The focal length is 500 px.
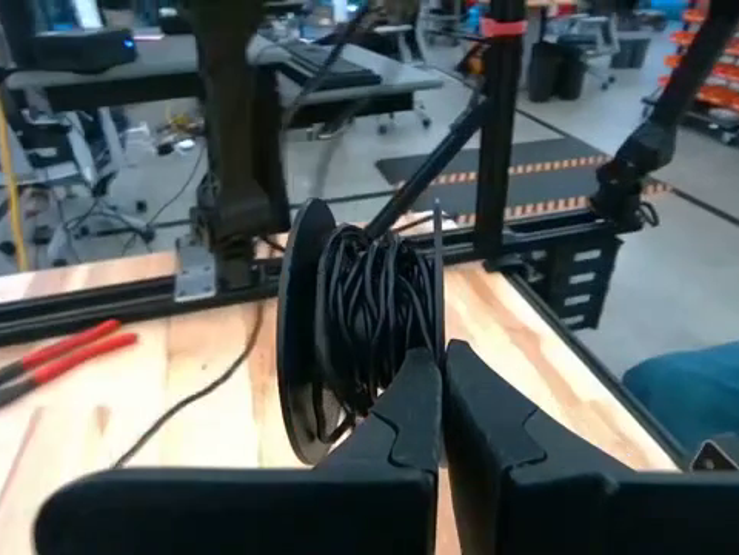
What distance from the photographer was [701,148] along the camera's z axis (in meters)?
3.304

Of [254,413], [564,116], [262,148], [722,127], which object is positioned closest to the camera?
[254,413]

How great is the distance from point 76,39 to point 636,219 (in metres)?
0.973

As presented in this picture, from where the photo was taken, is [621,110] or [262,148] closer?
[262,148]

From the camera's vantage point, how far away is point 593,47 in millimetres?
4429

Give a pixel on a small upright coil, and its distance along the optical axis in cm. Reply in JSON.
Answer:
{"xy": [371, 315], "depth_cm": 12.4}

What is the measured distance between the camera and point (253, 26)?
0.458 m

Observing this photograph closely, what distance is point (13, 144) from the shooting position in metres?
0.983

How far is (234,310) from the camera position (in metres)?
0.681

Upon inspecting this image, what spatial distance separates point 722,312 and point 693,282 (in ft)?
0.668

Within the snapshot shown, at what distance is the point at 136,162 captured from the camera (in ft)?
11.211

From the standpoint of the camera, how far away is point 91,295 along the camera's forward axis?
69.5cm

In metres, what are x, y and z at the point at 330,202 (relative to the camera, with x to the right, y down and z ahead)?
(-0.216, -0.418, 2.829)

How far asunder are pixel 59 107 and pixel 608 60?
5035mm

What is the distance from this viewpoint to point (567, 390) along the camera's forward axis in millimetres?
528

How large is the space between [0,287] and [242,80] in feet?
1.701

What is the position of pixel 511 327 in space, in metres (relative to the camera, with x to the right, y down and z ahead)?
(0.181, 0.064, 0.623)

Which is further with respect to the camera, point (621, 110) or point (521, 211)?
point (621, 110)
